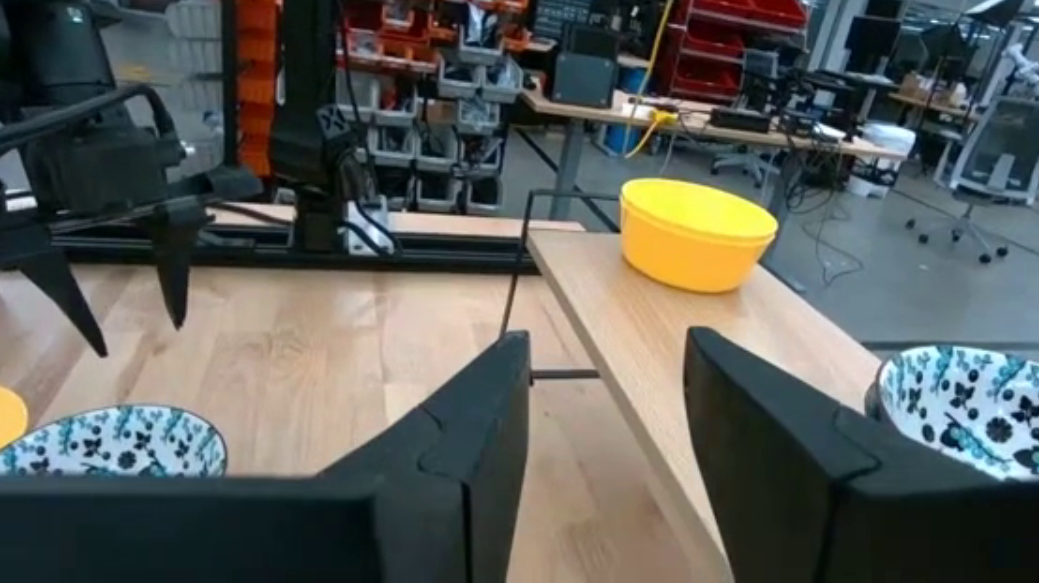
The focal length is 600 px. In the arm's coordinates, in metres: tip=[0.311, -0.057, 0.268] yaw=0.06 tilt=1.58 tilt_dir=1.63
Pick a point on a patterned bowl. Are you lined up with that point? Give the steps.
Patterned bowl: pixel (130, 439)
Where the gripper would land if lowered vertically: below the image
Gap right in the image ≈ -0.232 m
Gap up in the image ≈ 0.202 m
Image right, in the arm's axes = (cos(yaw), sin(yaw)) = (cos(0.06), sin(0.06)) = (0.998, 0.060)
Image up, in the arm's axes = (-sin(yaw), cos(yaw)) = (-0.060, 0.998)
Move = gap right * image right + gap up * image up = -0.232 * (0.998, 0.060) + 0.202 * (-0.060, 0.998) = (-0.244, 0.188) m
Goal = tip + move = (0.311, -0.057) + (-0.244, 0.188) = (0.067, 0.131) m
Length of the move = sqrt((-0.244)^2 + 0.188^2) = 0.308 m
Lined up (within 0.02 m)? 0.308 >= 0.02, so no
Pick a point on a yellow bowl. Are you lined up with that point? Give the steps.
Yellow bowl: pixel (696, 233)
Where the gripper would land if lowered vertically: below the image
Gap right in the image ≈ 0.105 m
Gap up in the image ≈ 0.293 m
Image right, in the arm's axes = (cos(yaw), sin(yaw)) = (cos(0.06), sin(0.06)) = (0.998, 0.060)
Image up, in the arm's axes = (-sin(yaw), cos(yaw)) = (-0.060, 0.998)
Move = gap right * image right + gap up * image up = 0.105 * (0.998, 0.060) + 0.293 * (-0.060, 0.998) = (0.087, 0.299) m
Goal = tip + move = (0.311, -0.057) + (0.087, 0.299) = (0.398, 0.242) m
Length of the move = sqrt(0.087^2 + 0.299^2) = 0.311 m
Lined up (within 0.02 m)? 0.311 >= 0.02, so no
